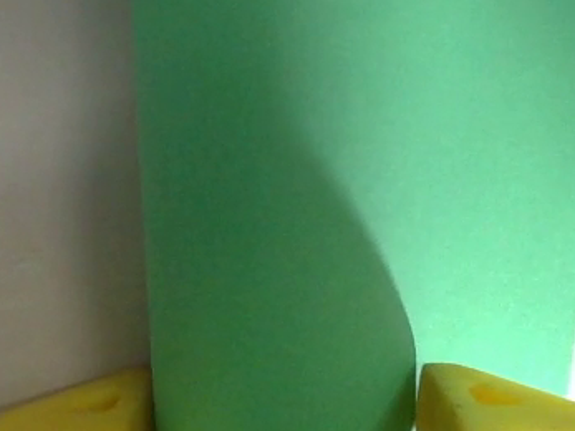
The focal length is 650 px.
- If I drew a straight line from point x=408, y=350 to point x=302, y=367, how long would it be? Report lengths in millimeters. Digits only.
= 20
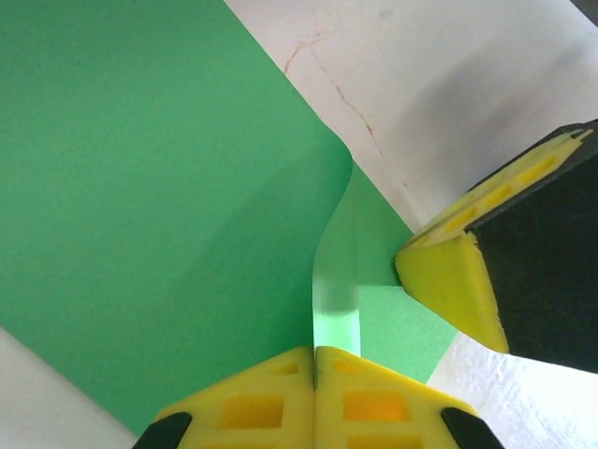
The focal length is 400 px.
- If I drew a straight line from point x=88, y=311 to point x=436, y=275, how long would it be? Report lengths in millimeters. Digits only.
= 92
